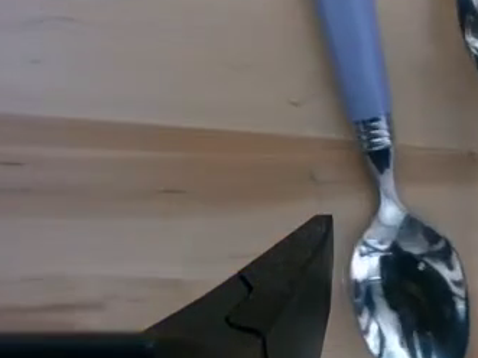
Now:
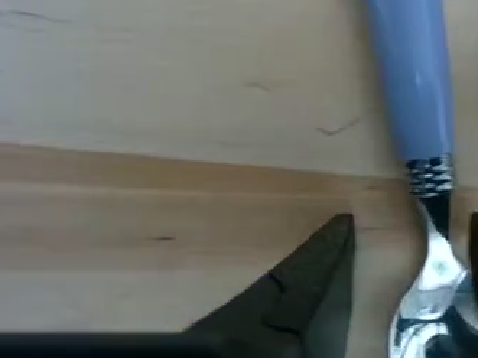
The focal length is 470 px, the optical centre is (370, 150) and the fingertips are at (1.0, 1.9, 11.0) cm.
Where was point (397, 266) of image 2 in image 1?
[356, 213]
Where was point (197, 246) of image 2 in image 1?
[197, 198]
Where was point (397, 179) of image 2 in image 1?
[351, 140]
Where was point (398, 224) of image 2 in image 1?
[353, 178]
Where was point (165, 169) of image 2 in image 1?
[171, 136]
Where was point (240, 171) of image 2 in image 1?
[228, 135]
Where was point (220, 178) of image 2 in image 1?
[213, 142]
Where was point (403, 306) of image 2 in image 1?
[361, 243]
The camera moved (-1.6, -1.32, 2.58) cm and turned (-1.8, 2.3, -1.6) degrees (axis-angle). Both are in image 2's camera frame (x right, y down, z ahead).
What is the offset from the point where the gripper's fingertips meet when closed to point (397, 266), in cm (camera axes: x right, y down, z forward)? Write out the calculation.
In image 1: (356, 213)
Lens distortion: small
Without the rotation = (356, 213) rotated by (1.8, -2.3, 1.6) degrees = (336, 197)
Parallax in y = 197 − 266 = -69 px
Pixels from centre = 197 − 150 = 47 px
Depth = (focal length × move down − pixels from centre × move ahead) / parallax = (470 × (-1.32) − 47 × 2.58) / (-69) = (-620.4 − 121.26) / (-69) = -741.66 / (-69) = 10.7 cm
Right of the camera = (x − centre x) × depth / focal length = (397 − 370) × 10.7 / 470 = 0.6 cm
Down from the camera = (y − centre y) × depth / focal length = (266 − 150) × 10.7 / 470 = 2.6 cm
Offset = (right, down, depth) − fingertips = (0.6, 2.6, 10.7) − (1.0, 1.9, 11.0) = (-0.4, 0.7, -0.3) cm
Is that point where the fingertips would close? yes
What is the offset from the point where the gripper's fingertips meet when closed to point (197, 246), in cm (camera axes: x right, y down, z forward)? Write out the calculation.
In image 1: (197, 198)
Lens distortion: small
Without the rotation = (197, 198) rotated by (1.8, -2.3, 1.6) degrees = (175, 179)
Parallax in y = 179 − 246 = -67 px
Pixels from centre = 179 − 150 = 29 px
Depth = (focal length × move down − pixels from centre × move ahead) / parallax = (470 × (-1.32) − 29 × 2.58) / (-67) = (-620.4 − 74.82) / (-67) = -695.22 / (-67) = 10.4 cm
Right of the camera = (x − centre x) × depth / focal length = (197 − 370) × 10.4 / 470 = -3.8 cm
Down from the camera = (y − centre y) × depth / focal length = (246 − 150) × 10.4 / 470 = 2.1 cm
Offset = (right, down, depth) − fingertips = (-3.8, 2.1, 10.4) − (1.0, 1.9, 11.0) = (-4.8, 0.2, -0.6) cm
Is that point where the fingertips would close? maybe
